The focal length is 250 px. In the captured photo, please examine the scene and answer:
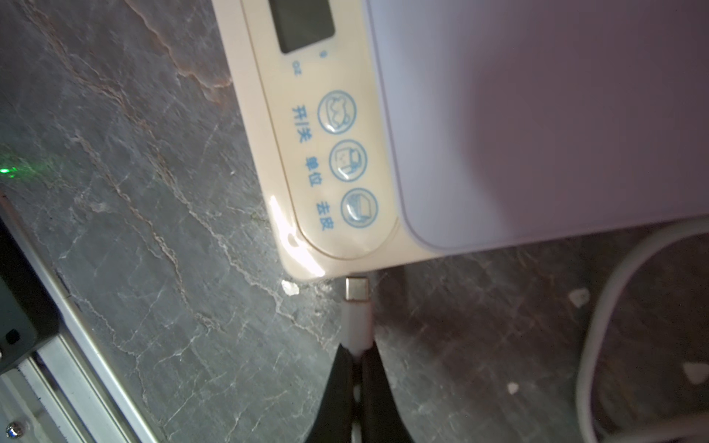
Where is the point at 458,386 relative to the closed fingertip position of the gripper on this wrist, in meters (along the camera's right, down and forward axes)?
(0.046, 0.017, 0.012)

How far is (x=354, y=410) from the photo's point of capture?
76mm

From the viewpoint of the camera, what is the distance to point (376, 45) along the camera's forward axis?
0.07 meters

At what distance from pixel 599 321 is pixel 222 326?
15.9 cm

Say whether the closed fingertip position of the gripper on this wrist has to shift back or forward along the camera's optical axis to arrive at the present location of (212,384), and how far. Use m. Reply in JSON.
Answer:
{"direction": "forward", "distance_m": 0.032}

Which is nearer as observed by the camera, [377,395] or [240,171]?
[377,395]

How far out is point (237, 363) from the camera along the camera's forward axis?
4.86 inches

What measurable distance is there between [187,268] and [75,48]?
106 mm

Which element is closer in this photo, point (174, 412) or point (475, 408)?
point (475, 408)

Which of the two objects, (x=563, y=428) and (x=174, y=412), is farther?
(x=174, y=412)

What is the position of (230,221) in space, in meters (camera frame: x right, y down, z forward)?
(-0.054, 0.002, 0.113)

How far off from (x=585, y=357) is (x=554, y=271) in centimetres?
3.4

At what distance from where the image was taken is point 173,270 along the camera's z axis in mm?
122

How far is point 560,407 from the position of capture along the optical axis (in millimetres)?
101

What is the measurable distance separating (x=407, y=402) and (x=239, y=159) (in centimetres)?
12.5

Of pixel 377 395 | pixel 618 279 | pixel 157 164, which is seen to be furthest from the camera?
pixel 157 164

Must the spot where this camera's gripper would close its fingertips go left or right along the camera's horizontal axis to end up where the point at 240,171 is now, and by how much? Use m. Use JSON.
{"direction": "left", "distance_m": 0.048}

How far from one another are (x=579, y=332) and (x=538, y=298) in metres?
0.02

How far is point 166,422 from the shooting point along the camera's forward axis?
0.14 m

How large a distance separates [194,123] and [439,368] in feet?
0.48

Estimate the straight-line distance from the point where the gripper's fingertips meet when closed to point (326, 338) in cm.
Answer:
2.1

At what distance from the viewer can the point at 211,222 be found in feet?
0.38

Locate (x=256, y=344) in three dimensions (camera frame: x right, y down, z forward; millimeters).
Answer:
(-45, 57, 120)

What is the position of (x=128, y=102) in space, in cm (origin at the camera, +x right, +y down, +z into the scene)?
(-10.0, -4.8, 11.2)

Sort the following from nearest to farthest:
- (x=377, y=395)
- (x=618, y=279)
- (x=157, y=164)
(x=377, y=395) < (x=618, y=279) < (x=157, y=164)

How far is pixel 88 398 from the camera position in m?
0.14

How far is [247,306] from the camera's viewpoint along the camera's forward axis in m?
0.12
